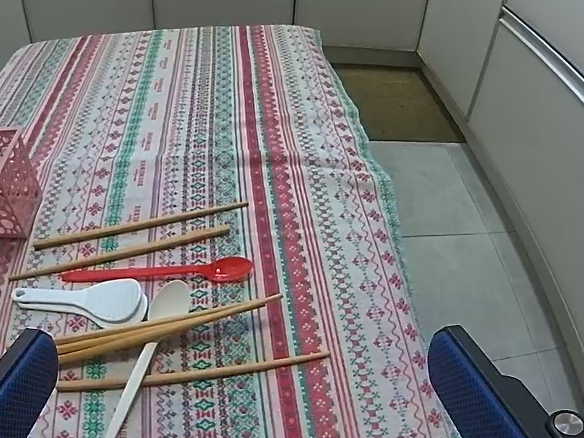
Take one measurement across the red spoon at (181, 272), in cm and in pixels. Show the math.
Physical size ≈ 18.2 cm
Edge pixels: (73, 282), (252, 267)
Size in the image = √((252 - 73)² + (282 - 267)²) = 180 px
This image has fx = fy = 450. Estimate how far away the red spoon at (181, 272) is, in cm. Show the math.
Distance from the camera = focal length · physical size / size in the image = 450 · 18.2 / 180 = 45.5 cm
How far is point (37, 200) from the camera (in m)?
0.482
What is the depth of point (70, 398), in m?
0.337
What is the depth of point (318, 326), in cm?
39.4
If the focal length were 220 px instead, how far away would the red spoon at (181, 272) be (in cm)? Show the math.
Distance from the camera = focal length · physical size / size in the image = 220 · 18.2 / 180 = 22.2 cm
